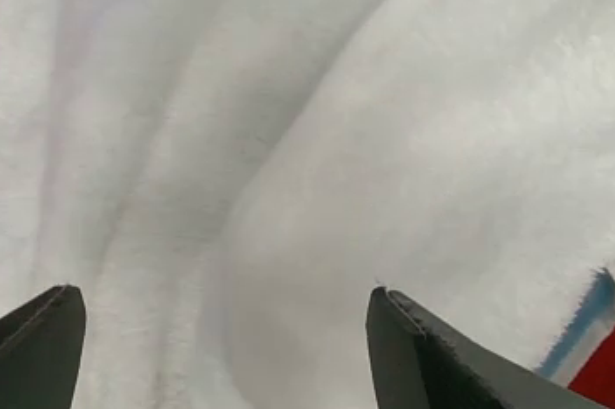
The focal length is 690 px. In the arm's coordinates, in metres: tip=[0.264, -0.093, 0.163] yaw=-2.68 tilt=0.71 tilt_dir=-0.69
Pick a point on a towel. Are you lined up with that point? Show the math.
Towel: pixel (311, 56)
Spot straight below the gripper: (302, 231)
Offset right in the picture ≈ -0.001 m
Offset up in the picture ≈ 0.053 m
Picture right, in the arm's axes = (cos(yaw), sin(yaw)) = (cos(-2.68), sin(-2.68)) = (-0.895, -0.445)
Picture up, in the arm's axes = (-sin(yaw), cos(yaw)) = (0.445, -0.895)
Move = offset right × picture right + offset up × picture up = -0.001 × (-0.895, -0.445) + 0.053 × (0.445, -0.895) = (0.024, -0.047) m
Target = tip + move = (0.264, -0.093) + (0.024, -0.047) = (0.288, -0.140) m
Distance to move = √(0.024² + (-0.047)²) = 0.053 m
Lined up (within 0.02 m)? 0.053 ≥ 0.02, so no
